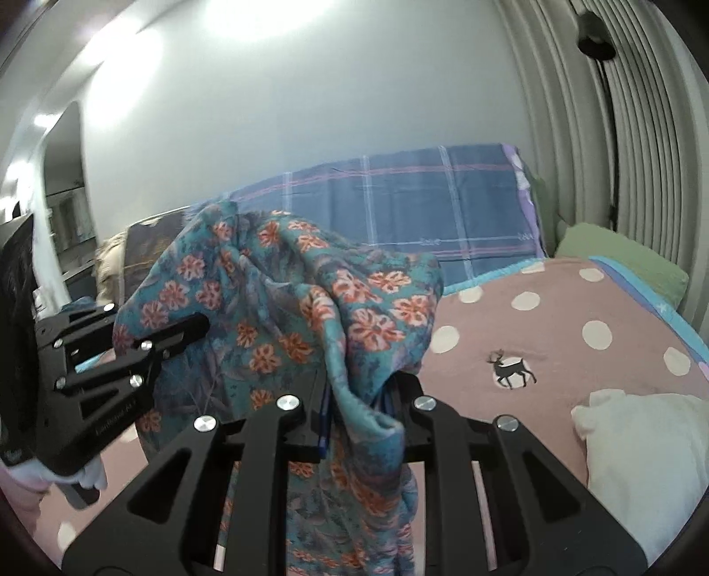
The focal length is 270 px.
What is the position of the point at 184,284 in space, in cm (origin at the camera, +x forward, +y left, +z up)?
(14.1, 10.3, -0.2)

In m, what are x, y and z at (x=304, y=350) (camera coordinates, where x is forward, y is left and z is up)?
(0.131, 0.025, -0.034)

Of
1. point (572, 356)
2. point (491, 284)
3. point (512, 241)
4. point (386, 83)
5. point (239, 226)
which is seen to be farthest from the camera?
point (386, 83)

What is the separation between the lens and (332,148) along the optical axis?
3.419 feet

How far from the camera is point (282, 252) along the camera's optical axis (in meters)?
0.152

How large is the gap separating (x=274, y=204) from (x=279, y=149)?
279 mm

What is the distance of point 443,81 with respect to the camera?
93.1 centimetres

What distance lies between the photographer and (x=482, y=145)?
3.019ft

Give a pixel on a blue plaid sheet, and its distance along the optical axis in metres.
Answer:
(408, 208), 0.925 metres

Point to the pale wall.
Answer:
(288, 111)

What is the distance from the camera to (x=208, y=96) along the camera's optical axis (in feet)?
3.225

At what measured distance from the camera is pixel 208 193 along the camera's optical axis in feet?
3.688

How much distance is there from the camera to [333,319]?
0.099m

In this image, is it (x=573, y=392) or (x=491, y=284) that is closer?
(x=573, y=392)

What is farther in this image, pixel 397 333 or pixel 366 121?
pixel 366 121

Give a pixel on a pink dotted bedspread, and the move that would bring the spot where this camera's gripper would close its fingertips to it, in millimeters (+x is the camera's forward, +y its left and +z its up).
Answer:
[554, 328], offset (283, -380, -55)

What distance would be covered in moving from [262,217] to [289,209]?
0.873 meters

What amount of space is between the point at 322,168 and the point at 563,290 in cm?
91.6

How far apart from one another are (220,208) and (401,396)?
0.520ft

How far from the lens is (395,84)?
951 millimetres
